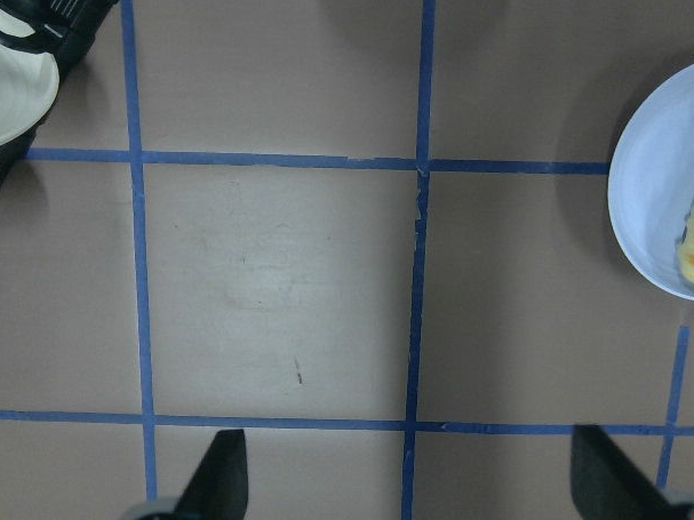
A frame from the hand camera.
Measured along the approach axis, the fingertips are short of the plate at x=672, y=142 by 29.5 cm.
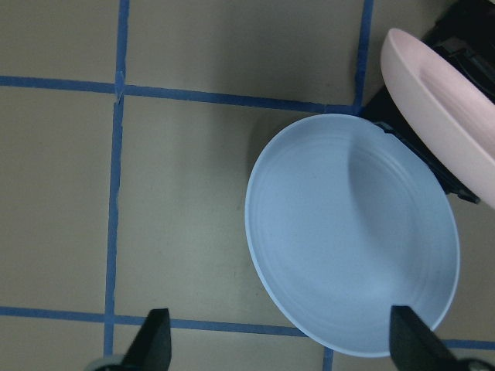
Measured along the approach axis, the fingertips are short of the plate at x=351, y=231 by 18.0 cm.
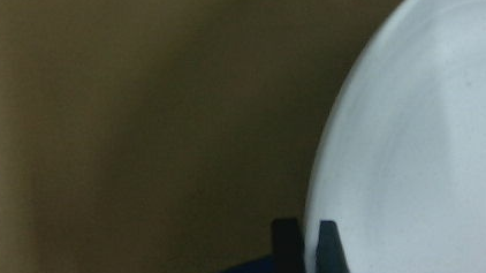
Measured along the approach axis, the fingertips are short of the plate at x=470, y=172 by 4.7 cm.
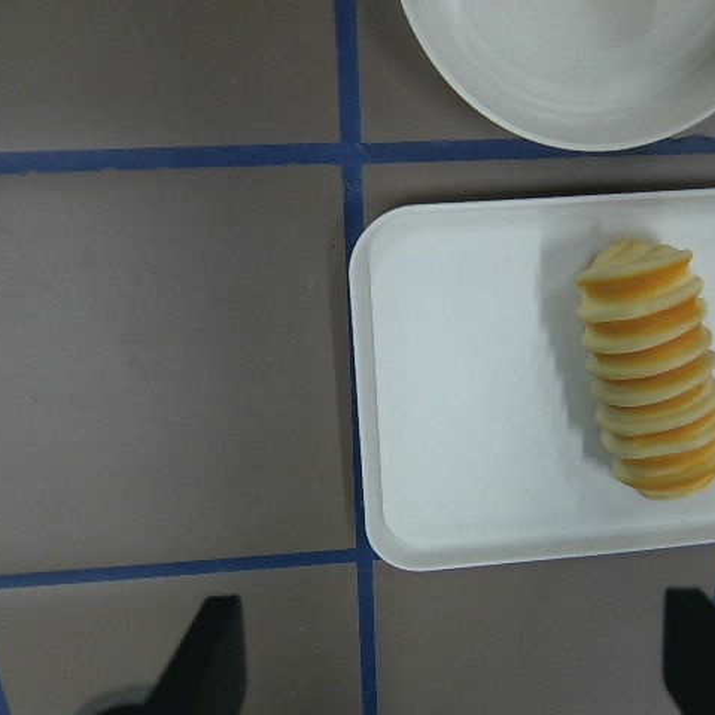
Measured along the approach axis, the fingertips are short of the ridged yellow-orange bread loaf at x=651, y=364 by 19.4 cm.
